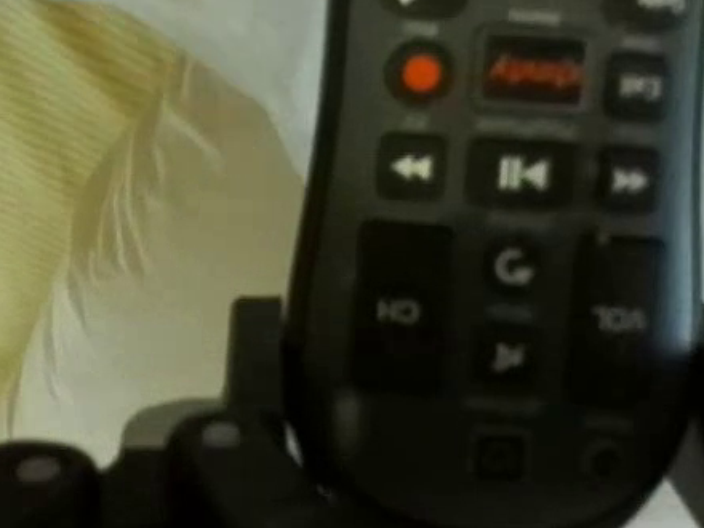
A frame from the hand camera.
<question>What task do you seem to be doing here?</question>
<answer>Handling a remote control</answer>
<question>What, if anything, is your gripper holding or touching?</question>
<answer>Apparently a black remote control</answer>
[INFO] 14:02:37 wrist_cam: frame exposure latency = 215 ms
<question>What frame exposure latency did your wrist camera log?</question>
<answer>The logged frame exposure latency was 215 ms.</answer>
<question>Along the viewing direction, how far away is the remote at <524, 116>? (in cm) Roughly is fine. Tell me briefly.</question>
<answer>It's about 14 cm away.</answer>
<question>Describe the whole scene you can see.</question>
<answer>A black remote control appears upside down and close up on the right, with a red record button, playback buttons and channel and volume keys. Behind it are pale, creased surfaces that look like fabric, with a yellowish textured area on the left. Dark parts that look like your gripper show along the bottom edge.</answer>
